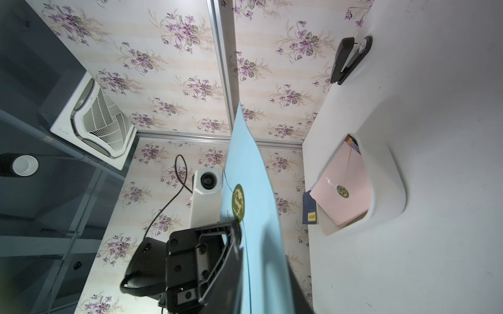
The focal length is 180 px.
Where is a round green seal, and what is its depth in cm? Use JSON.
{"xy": [238, 203], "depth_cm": 15.4}
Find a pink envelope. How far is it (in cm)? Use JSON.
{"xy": [345, 190], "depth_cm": 36.8}
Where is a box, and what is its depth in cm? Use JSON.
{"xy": [391, 190], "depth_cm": 27.5}
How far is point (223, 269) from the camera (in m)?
0.077
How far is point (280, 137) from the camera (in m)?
0.964
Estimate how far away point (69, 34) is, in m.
0.575
